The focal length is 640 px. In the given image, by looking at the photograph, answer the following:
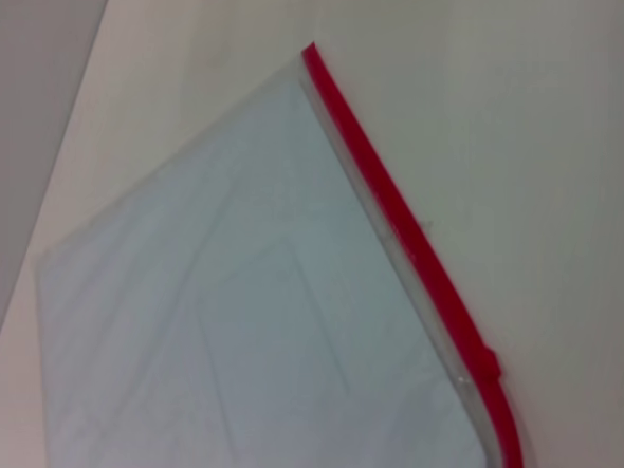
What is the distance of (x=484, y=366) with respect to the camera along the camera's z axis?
249 millimetres

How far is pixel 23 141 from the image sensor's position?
0.505 metres

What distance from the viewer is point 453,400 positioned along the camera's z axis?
0.819 feet

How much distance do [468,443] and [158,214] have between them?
0.831 ft

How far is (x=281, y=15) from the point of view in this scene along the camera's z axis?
44.9 cm

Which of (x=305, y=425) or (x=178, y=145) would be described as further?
(x=178, y=145)

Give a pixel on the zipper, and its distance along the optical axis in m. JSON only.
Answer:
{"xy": [408, 231], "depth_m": 0.298}

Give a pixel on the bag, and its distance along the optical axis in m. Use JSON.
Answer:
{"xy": [239, 334], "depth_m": 0.328}

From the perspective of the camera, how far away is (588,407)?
0.223 meters

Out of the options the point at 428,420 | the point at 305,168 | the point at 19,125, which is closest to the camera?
the point at 428,420

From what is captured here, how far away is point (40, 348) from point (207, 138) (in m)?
0.176

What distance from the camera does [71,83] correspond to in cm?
55.9

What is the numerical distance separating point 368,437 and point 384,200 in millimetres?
113

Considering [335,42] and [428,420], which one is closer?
[428,420]

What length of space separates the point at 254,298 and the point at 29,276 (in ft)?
0.737

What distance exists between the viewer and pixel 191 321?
35.3 cm

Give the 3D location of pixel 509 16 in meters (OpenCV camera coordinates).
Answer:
(0.098, -0.108, 0.325)

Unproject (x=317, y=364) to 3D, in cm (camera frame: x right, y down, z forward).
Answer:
(0.3, 6.0, 29.2)

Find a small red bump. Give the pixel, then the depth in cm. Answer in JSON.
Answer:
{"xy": [490, 361], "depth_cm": 24.8}

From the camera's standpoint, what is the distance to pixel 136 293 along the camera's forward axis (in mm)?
392
